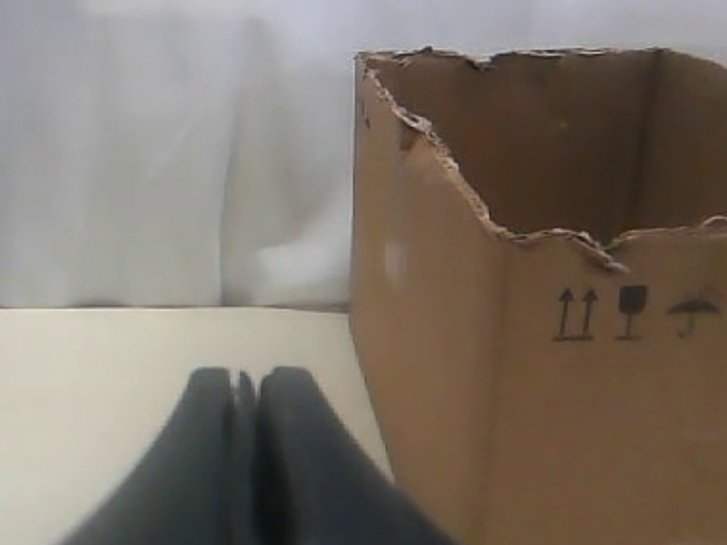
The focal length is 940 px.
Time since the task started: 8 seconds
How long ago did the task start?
8 seconds ago.
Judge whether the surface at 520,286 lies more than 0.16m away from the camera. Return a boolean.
True
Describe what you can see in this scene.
An open brown cardboard box with a rough top edge stands on the right side of a pale surface. Dark gripper fingers reach in from the bottom of the view, and a whitish, sheet-like backdrop hangs behind everything.
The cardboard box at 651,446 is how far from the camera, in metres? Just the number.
0.365
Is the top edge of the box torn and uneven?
Yes, the top edge of the box is ragged and torn.
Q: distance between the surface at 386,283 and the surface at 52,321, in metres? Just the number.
0.282
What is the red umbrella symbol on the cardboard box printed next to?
The umbrella symbol is black, not red, and it is printed next to a glass symbol.
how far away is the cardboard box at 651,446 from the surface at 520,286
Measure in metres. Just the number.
0.085
